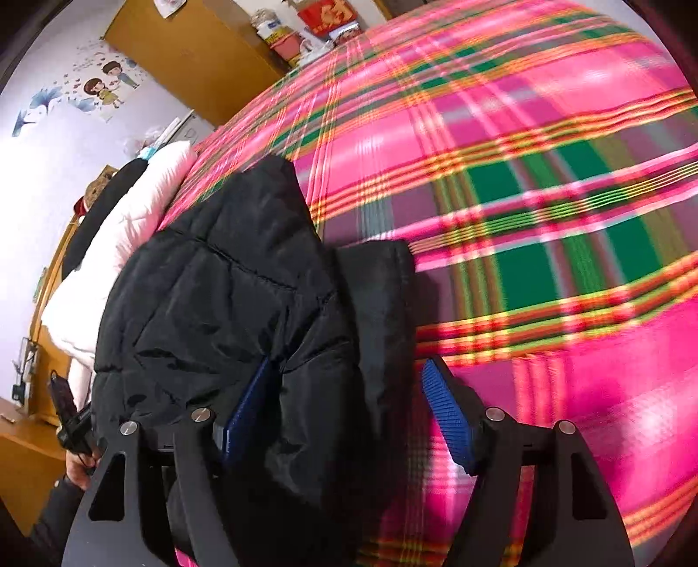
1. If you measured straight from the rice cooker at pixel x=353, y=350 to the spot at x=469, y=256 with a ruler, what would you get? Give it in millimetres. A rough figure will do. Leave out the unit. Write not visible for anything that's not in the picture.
not visible
